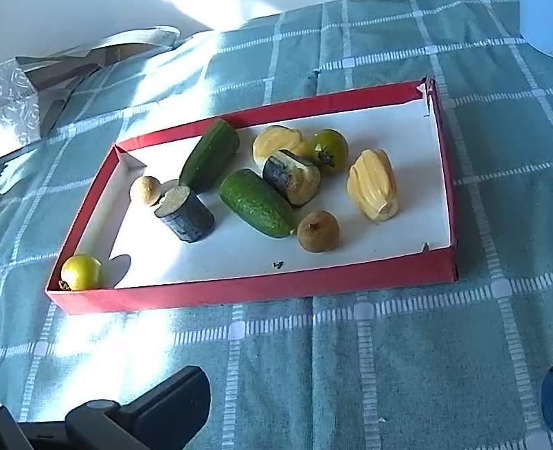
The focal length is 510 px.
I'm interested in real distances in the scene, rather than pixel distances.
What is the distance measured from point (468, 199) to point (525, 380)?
0.150m

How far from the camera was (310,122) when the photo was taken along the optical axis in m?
0.457

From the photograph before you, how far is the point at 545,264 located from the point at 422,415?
13.2 centimetres

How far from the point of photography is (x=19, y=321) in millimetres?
424

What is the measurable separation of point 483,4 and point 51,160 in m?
0.568

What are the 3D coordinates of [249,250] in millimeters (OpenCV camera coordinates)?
(-20, 19, 389)

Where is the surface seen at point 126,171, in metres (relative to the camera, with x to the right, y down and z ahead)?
(-0.157, -0.055, 0.517)

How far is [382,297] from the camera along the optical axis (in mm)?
330

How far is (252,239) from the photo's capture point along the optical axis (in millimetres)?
397

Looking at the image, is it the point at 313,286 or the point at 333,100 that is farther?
the point at 333,100

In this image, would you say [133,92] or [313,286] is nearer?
[313,286]

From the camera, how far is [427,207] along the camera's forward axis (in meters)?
0.363

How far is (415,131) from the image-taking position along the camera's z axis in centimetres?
42.4

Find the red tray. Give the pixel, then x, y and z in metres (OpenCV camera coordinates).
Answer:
(257, 285), at (-0.012, 0.039, 0.335)

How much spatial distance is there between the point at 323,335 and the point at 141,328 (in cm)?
14.5

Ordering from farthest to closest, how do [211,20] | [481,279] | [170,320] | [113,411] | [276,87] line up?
[211,20] > [276,87] > [170,320] > [481,279] > [113,411]

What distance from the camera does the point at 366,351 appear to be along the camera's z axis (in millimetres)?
308

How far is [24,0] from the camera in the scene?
0.813 meters
